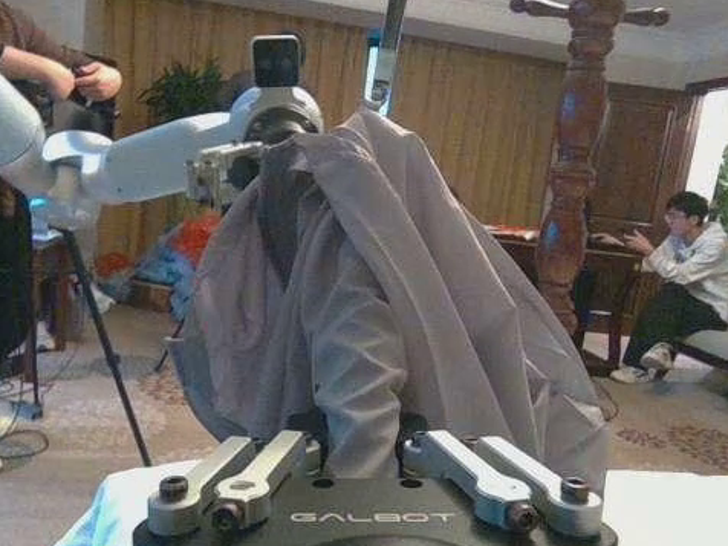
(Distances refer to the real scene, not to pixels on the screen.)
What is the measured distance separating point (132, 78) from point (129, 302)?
1.790 metres

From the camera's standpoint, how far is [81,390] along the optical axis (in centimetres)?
249.4

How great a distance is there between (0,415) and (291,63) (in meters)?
2.183

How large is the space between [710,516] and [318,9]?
4490 mm

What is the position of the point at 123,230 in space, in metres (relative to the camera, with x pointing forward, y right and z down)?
(4.761, -1.960, -0.347)

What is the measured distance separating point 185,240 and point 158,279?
0.333 meters

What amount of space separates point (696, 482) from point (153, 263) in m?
3.791

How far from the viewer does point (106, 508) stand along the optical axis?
71.4 cm

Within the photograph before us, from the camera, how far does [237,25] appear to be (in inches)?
187.18

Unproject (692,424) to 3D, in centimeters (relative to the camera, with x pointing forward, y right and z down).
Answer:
(318.6, 169.8, 78.9)

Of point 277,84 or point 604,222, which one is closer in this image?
point 277,84

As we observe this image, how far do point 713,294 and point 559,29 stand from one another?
2.343m

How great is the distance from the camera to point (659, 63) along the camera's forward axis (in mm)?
4991

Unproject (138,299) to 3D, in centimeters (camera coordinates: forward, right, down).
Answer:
(407.8, -157.3, 18.3)

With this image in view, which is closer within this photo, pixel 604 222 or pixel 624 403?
pixel 624 403

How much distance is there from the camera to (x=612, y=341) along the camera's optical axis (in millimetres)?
3951

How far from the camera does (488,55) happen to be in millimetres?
5311

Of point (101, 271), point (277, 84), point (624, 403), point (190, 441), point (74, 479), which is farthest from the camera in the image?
point (101, 271)

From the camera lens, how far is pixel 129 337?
337.1cm

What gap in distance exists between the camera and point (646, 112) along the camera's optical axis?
16.451 ft

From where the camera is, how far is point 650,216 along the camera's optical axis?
16.935 feet

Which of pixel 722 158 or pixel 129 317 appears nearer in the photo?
pixel 129 317

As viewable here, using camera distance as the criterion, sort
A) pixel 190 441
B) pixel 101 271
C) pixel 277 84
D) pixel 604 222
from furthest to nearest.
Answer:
pixel 604 222 > pixel 101 271 > pixel 190 441 > pixel 277 84
